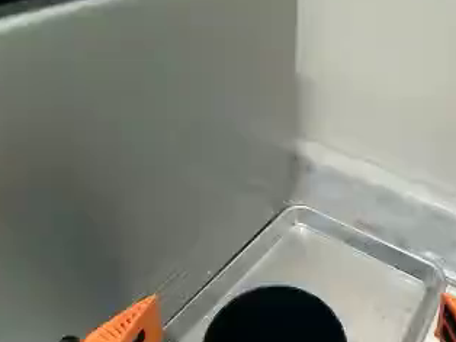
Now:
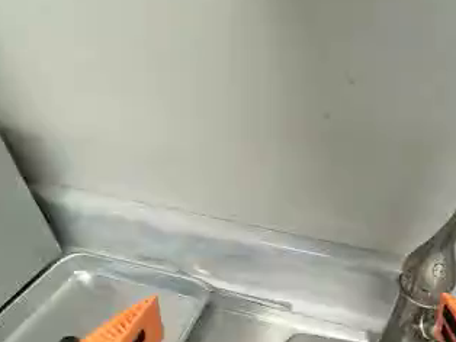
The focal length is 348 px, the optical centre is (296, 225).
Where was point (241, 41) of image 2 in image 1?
out of view
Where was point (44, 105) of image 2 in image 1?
[325, 50]
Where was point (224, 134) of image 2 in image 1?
out of view
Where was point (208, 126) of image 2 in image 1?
out of view
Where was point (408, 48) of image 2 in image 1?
out of view
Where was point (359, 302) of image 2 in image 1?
out of view
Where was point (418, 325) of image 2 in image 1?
out of view
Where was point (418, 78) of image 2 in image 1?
out of view
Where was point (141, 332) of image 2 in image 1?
on the gripper
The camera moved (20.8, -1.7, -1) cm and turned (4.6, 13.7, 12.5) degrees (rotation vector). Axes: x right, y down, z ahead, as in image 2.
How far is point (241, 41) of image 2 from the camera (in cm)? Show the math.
In image 1: out of view, so can't triangulate
Depth by eye ≈ 33.0 cm
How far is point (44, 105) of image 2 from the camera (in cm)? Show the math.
In image 1: (325, 50)
Lens distortion: small
Corrected for the turn = (325, 50) rotated by (-4.6, -13.7, -12.5) degrees = (207, 87)
Parallax in x = 207 − 44 = 163 px
Pixels from centre = 207 − 296 = -89 px
Depth = (focal length × move right − pixels from centre × move ahead) / parallax = (348 × 20.8 − (-89) × (-1)) / 163 = (7238.4 − 89) / 163 = 7149.4 / 163 = 43.9 cm
